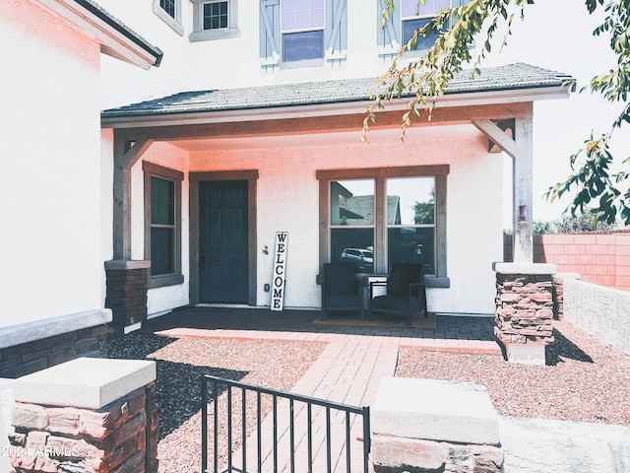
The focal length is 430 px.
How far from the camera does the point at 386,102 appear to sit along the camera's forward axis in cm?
520

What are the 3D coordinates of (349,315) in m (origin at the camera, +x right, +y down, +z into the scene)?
(0.59, 1.35, 7.38)

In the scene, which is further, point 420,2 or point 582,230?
point 582,230

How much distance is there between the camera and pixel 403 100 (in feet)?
16.7

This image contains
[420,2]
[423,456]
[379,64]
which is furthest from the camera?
[379,64]

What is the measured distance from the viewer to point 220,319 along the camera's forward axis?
7.12 m

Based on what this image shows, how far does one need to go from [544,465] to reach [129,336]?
5.51 m

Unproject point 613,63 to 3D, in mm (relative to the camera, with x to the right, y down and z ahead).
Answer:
(2068, -1196, 3000)

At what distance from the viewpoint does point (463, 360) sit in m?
4.90

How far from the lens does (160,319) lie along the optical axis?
282 inches

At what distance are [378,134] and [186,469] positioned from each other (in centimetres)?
559

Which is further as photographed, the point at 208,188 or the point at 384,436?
the point at 208,188

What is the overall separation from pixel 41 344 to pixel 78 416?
2.61m

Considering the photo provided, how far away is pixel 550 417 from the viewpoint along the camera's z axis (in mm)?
3361

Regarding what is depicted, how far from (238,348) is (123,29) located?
12.5 ft

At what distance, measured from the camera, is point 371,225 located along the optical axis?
7879mm

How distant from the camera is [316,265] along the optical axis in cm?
801

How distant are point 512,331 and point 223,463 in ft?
11.6

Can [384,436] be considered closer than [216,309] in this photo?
Yes

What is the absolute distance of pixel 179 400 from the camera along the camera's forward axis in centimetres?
371

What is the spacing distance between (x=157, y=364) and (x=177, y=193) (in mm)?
4127

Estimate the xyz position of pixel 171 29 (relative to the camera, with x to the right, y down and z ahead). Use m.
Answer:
(-2.75, -3.98, 8.32)

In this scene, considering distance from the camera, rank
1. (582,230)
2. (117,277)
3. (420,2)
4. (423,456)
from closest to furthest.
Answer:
(423,456), (420,2), (117,277), (582,230)
